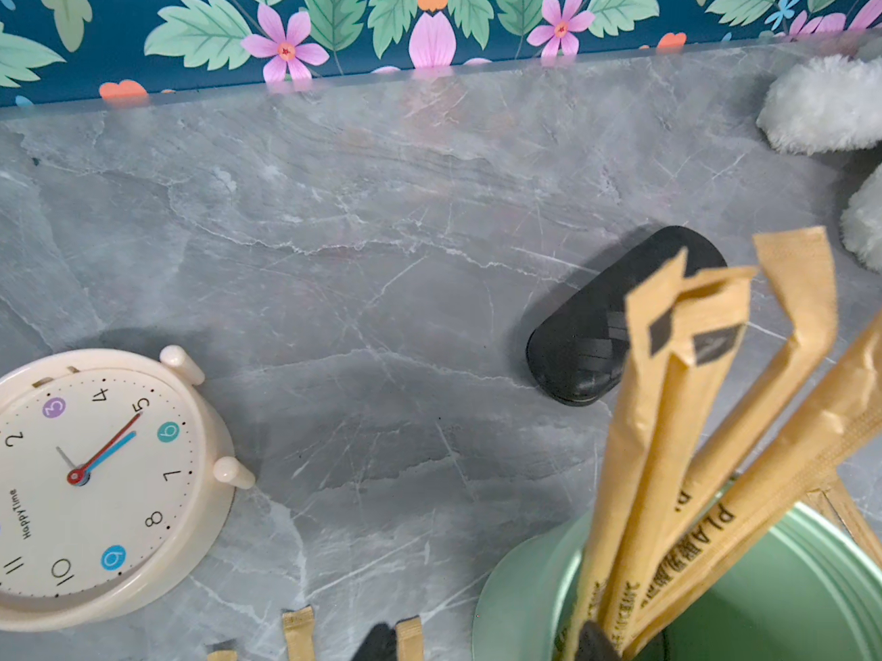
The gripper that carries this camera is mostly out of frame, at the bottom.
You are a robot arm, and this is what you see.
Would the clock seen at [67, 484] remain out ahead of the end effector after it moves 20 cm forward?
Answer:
nope
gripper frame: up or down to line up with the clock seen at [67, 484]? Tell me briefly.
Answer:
Shift down.
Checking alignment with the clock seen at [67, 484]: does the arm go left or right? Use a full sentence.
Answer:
For alignment with the clock seen at [67, 484], the direction of travel is left.
